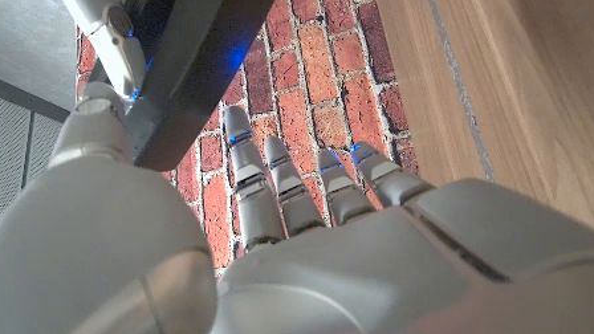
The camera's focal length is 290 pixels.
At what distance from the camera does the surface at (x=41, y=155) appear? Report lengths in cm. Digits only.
125.0
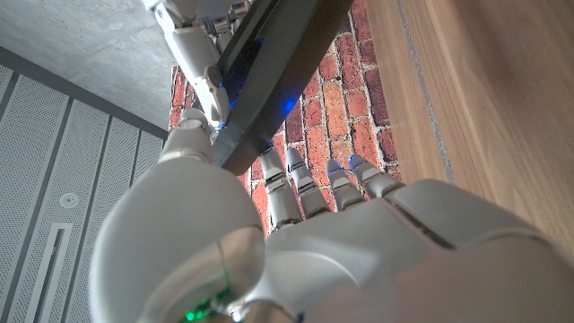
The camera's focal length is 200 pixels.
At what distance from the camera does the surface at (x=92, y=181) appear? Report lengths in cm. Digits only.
114.3
